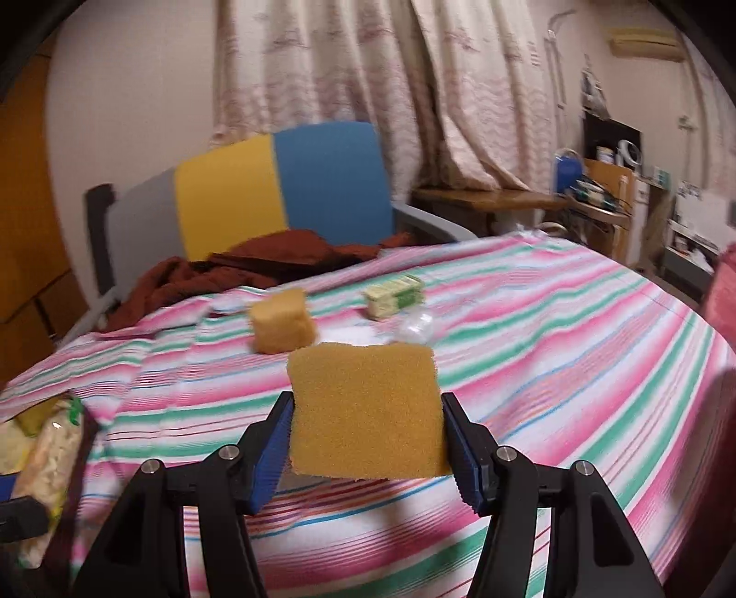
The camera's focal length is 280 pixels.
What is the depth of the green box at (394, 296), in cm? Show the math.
Physical size ≈ 7.3 cm
Endpoints: (366, 305), (423, 288)
Size in pixels = sqrt((423 - 366)^2 + (305 - 288)^2) = 59 px
Distance = focal length * physical size / size in pixels = 280 * 7.3 / 59 = 34.6 cm
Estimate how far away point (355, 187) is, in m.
0.89
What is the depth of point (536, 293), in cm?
33.5
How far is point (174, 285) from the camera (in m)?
0.49
